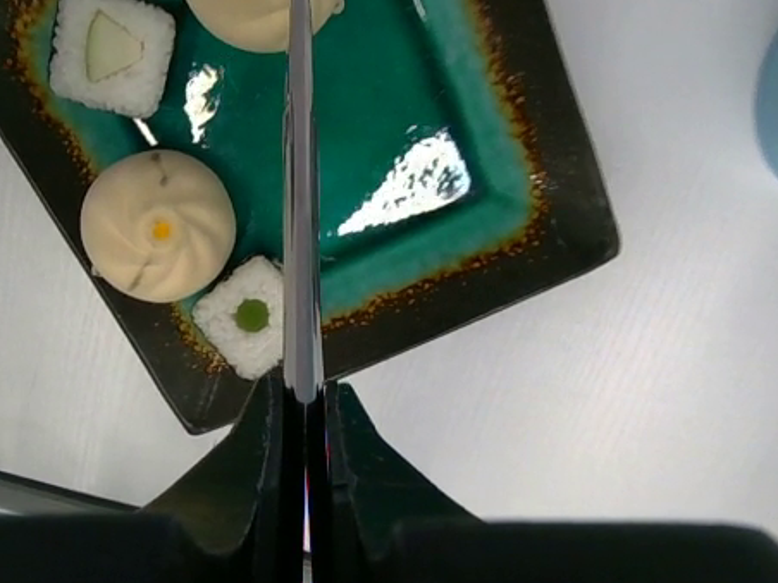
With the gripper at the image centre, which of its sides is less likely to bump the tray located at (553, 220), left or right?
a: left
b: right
a: left
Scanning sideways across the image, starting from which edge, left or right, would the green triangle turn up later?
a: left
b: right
b: right
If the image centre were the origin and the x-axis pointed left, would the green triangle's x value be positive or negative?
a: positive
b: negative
a: positive
